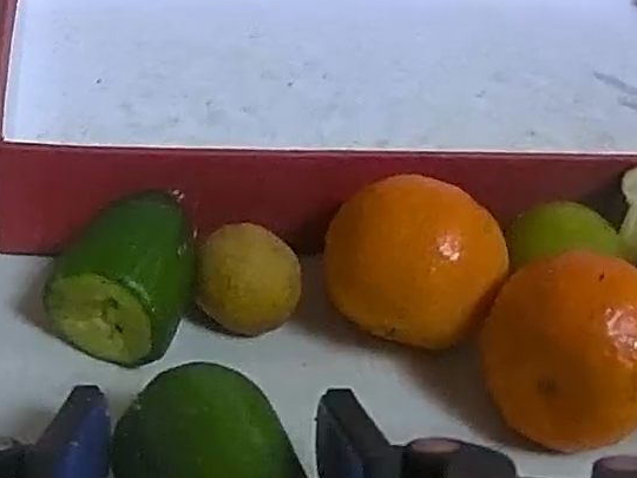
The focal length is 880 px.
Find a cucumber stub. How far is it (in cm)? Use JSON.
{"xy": [120, 288], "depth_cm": 18.2}
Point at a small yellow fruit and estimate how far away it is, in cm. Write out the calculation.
Location: (244, 267)
Opposite edges: (248, 223), (248, 335)
Size in pixels = 335 − 223 = 112 px
Physical size ≈ 2.6 cm
Distance = focal length × physical size / size in pixels = 880 × 2.6 / 112 = 20.4 cm
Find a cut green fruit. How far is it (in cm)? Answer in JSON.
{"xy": [546, 229], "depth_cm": 20.7}
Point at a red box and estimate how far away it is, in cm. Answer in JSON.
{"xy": [257, 64], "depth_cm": 31.7}
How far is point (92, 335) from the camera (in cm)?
19.2
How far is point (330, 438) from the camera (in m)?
0.129
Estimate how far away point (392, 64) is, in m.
0.327
